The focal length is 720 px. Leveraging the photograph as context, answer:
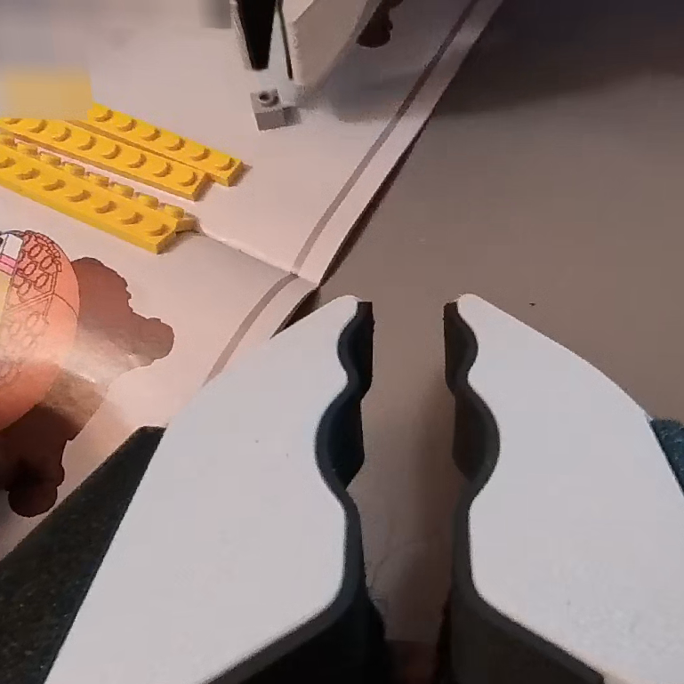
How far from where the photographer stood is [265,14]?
192mm

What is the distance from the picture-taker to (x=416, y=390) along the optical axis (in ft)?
0.553

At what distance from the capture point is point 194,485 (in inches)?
3.46

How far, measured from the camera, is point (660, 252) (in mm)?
179

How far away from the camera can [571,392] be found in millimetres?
98

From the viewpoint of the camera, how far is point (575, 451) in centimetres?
8.7
